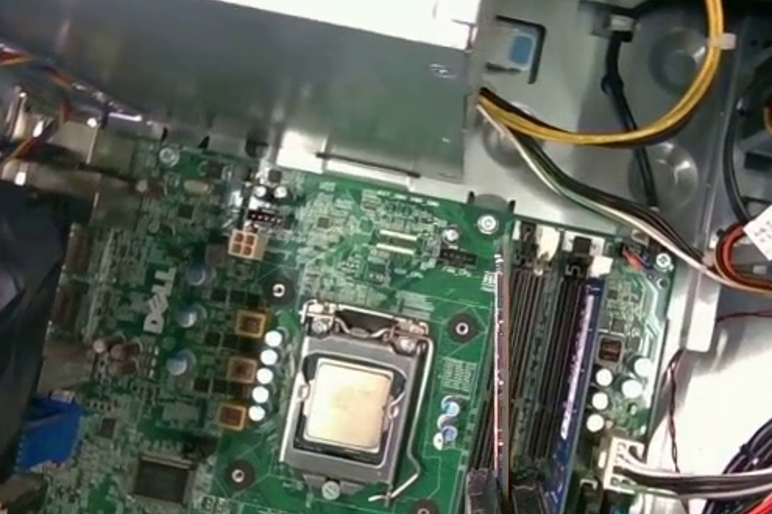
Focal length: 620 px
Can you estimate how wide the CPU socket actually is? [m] 0.049 m, roughly.
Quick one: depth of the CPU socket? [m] Depth: 0.241 m.
